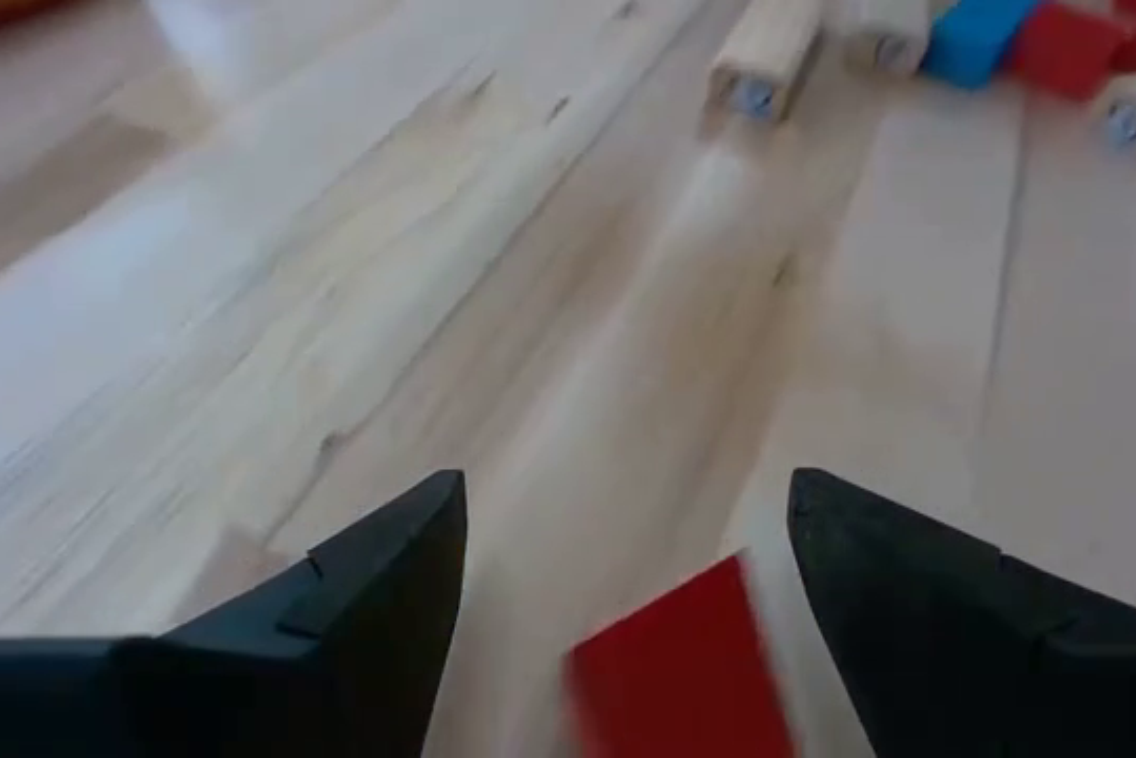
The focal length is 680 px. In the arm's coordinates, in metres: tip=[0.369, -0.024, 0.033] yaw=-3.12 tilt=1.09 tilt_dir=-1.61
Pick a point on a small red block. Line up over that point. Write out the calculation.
Small red block: pixel (684, 664)
Spot straight below the gripper: (602, 578)
Offset right in the picture ≈ 0.012 m
Offset up in the picture ≈ -0.018 m
Picture right, in the arm's axes = (cos(yaw), sin(yaw)) = (cos(-3.12), sin(-3.12)) = (-1.000, -0.022)
Picture up, in the arm's axes = (-sin(yaw), cos(yaw)) = (0.022, -1.000)
Move = offset right * picture right + offset up * picture up = 0.012 * (-1.000, -0.022) + (-0.018) * (0.022, -1.000) = (-0.012, 0.018) m
Goal = tip + move = (0.369, -0.024) + (-0.012, 0.018) = (0.357, -0.006) m
Length of the move = sqrt((-0.012)^2 + 0.018^2) = 0.022 m
Lined up already (within 0.02 m)? 0.022 >= 0.02, so no
